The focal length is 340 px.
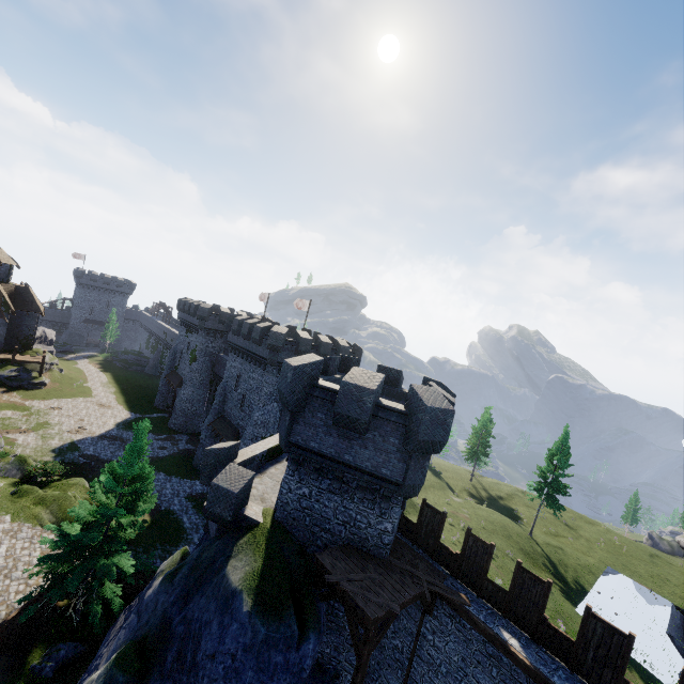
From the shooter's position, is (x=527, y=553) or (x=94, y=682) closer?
(x=94, y=682)

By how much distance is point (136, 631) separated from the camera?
13.6m

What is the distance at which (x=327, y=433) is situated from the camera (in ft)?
44.2

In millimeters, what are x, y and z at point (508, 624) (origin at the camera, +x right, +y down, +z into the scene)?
(5573, 9480, 11469)

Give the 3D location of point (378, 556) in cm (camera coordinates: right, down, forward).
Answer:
(142, 822, 1312)

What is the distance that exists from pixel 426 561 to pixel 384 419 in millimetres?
6181

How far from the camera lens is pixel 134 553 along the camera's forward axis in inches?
901

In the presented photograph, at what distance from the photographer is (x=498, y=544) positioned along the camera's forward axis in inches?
1559

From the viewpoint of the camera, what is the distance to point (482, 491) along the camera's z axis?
5994 centimetres

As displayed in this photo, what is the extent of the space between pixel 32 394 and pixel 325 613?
167ft

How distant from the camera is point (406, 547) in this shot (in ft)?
46.6

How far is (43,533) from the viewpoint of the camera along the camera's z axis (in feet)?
69.2

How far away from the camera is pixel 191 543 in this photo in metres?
26.1

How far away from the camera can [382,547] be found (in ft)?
43.0

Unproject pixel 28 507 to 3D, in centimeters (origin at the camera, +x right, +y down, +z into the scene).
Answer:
(-2057, 1083, 2242)

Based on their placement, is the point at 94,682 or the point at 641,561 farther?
the point at 641,561

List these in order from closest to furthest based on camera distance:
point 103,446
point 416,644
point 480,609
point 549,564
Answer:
point 480,609 → point 416,644 → point 103,446 → point 549,564

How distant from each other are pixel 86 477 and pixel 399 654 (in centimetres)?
3107

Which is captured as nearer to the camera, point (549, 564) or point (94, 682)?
point (94, 682)

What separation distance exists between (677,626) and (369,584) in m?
72.2

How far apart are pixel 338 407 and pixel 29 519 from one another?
908 inches

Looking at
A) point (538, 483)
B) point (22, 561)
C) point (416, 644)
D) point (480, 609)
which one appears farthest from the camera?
point (538, 483)

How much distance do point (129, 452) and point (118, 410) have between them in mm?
35288
